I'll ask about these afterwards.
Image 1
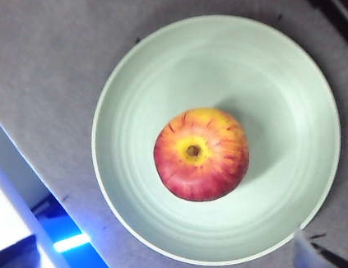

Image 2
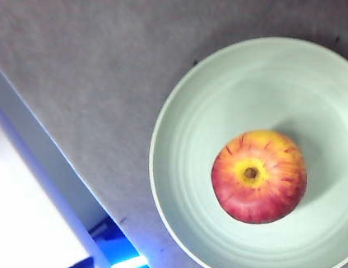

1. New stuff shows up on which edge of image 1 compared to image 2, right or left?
right
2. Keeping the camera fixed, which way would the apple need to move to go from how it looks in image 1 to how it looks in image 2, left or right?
right
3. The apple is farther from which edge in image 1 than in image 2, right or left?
right
